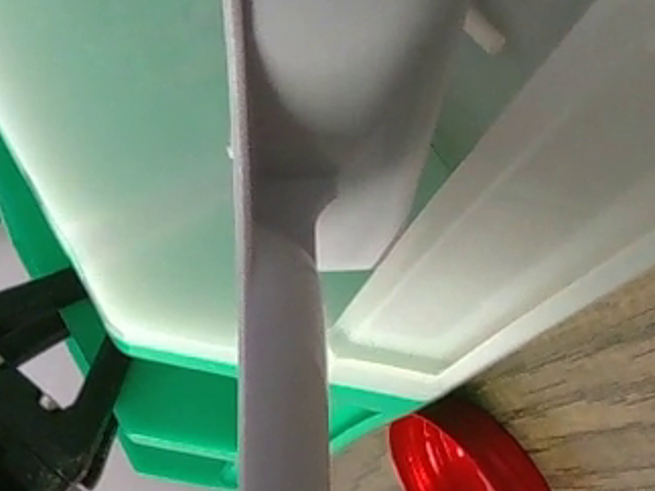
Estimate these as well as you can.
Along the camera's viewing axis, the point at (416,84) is 89 mm out.
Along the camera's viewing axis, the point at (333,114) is 91 mm out.
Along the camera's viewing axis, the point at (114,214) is 140 mm out.
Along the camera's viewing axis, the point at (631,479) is 167 mm out.
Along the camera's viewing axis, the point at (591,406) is 169 mm out.
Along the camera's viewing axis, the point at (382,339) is 138 mm out.
